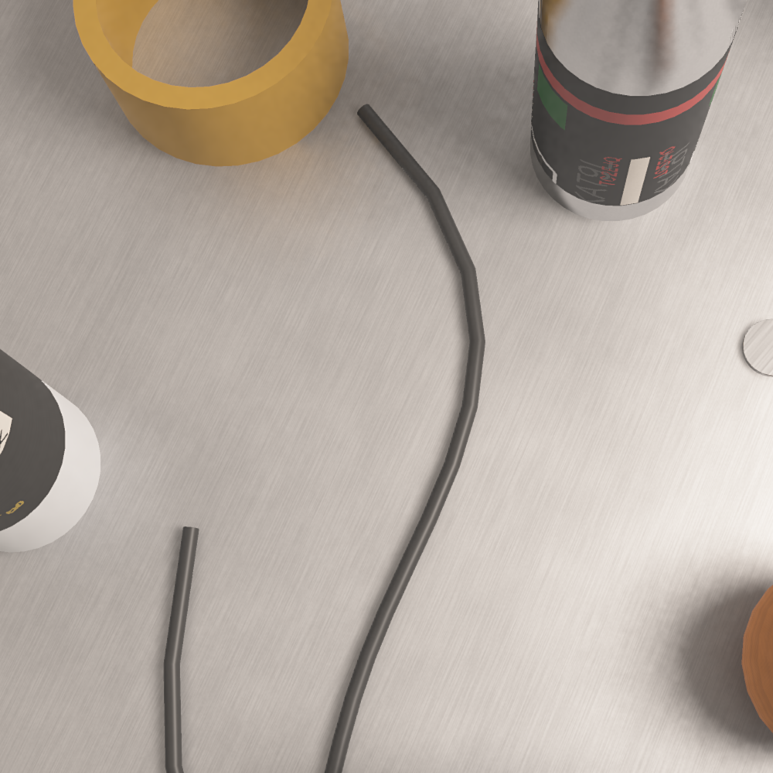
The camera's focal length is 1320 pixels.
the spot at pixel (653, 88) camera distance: 38 cm
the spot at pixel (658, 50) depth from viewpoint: 36 cm
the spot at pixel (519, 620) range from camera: 44 cm
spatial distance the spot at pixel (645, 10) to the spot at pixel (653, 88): 3 cm
